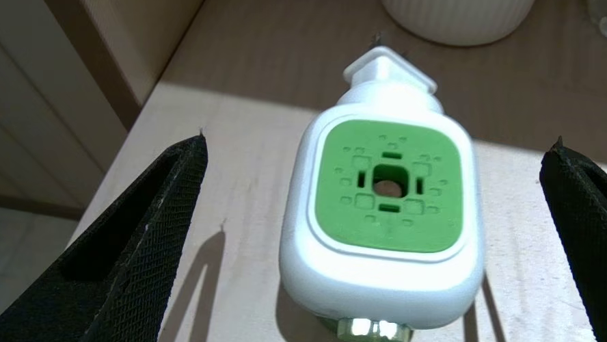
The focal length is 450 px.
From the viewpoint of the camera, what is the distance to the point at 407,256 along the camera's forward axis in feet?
0.331

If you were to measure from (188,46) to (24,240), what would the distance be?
98.4 centimetres

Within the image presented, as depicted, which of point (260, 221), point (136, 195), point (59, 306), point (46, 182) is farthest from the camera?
point (46, 182)

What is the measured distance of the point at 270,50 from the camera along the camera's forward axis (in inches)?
9.82

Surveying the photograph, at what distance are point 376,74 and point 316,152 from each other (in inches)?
1.41

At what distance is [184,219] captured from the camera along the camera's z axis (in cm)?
11.1

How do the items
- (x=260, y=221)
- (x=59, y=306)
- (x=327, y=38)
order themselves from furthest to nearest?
1. (x=327, y=38)
2. (x=260, y=221)
3. (x=59, y=306)

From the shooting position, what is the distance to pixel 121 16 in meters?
0.201

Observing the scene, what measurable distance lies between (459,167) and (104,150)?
0.740 m

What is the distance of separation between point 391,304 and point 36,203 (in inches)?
44.44

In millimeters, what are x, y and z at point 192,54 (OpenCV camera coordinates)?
(-60, -64, 249)

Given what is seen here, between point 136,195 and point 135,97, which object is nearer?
point 136,195

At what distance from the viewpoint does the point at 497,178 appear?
202 mm

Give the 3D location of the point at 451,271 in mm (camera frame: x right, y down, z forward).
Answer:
(34, 23, 100)

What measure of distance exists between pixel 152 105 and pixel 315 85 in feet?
0.273

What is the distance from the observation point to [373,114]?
0.120 m

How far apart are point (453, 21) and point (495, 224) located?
0.110 metres

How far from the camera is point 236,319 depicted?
0.174m

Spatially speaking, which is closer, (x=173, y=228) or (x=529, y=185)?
(x=173, y=228)

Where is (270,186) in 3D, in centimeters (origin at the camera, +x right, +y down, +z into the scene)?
(-1.5, 0.7, 20.5)

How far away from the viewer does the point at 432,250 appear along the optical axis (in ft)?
0.332

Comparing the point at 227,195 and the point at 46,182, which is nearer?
the point at 227,195

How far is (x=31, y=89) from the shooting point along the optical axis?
2.089ft
